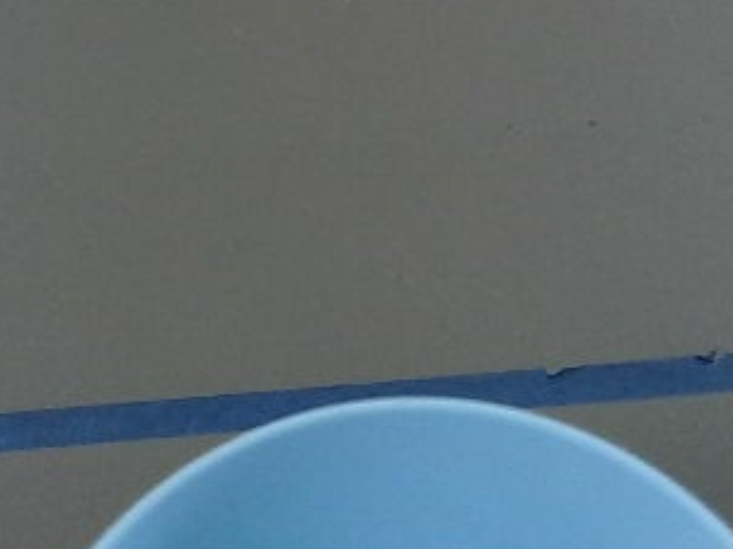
Depth reading at the spot at pixel column 148, row 395?
237 millimeters
dist the spot at pixel column 160, row 467 to the spot at pixel column 516, row 492?
98 millimeters
Estimate how far from the lens the spot at pixel column 589, row 451 is.
140 millimeters
Depth to the spot at pixel column 385, row 380, please.
236 millimeters
